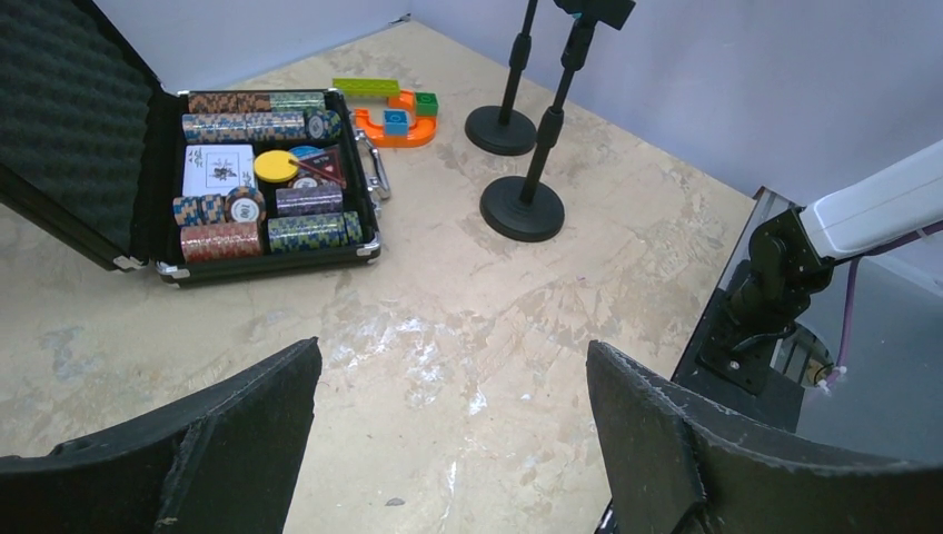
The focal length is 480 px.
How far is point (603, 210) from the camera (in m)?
0.653
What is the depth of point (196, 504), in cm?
8.1
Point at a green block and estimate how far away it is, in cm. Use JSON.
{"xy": [378, 88], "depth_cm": 69.6}
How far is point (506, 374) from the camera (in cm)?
46.6
